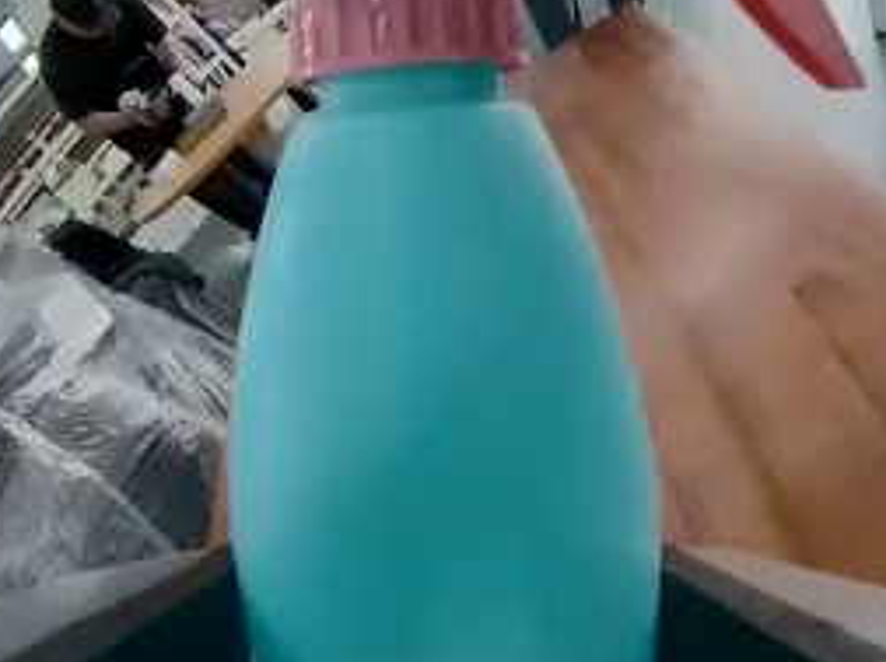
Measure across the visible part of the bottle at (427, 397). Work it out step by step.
Real size ≈ 5.2 cm
Endpoints: (233, 433), (630, 360)
Size in the image = √((630 - 233)² + (433 - 360)²) = 404 px
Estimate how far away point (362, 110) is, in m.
0.062
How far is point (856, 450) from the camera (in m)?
0.206
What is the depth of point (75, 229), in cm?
126.7
